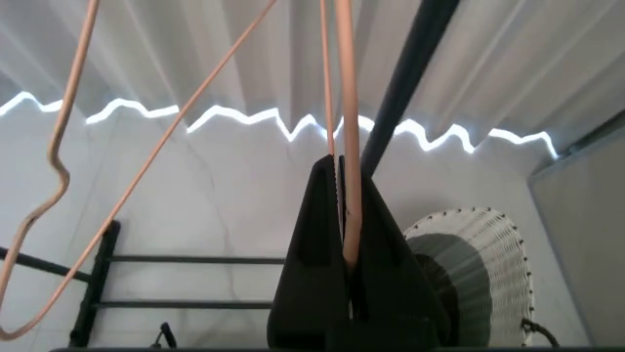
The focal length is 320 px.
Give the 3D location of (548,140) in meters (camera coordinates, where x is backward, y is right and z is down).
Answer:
(-1.344, 1.025, -0.152)

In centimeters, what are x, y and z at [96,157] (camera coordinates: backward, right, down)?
(-121.8, -83.4, -6.9)

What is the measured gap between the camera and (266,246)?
3.648 feet

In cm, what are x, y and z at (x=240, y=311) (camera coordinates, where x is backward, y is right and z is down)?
(-101.6, -22.5, 43.9)

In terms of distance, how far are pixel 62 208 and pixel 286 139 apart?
2.822 feet

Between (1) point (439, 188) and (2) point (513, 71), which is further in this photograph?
(1) point (439, 188)

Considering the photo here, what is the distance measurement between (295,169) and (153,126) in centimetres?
61.2

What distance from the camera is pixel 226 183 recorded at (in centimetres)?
120.6

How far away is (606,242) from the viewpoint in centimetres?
100.0

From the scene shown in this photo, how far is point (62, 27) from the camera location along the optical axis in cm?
97.9

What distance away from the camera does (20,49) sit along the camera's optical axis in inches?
39.90

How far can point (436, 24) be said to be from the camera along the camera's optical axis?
179mm

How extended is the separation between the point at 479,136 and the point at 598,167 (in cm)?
39.6

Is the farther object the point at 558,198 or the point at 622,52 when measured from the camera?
the point at 558,198

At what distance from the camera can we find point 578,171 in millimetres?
1143

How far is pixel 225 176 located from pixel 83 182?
526 mm

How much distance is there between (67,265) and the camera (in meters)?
1.036

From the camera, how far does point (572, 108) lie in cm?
118.5

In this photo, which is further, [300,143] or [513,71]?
[300,143]

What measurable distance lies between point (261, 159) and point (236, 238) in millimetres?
322

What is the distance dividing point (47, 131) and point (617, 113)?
213.3 centimetres
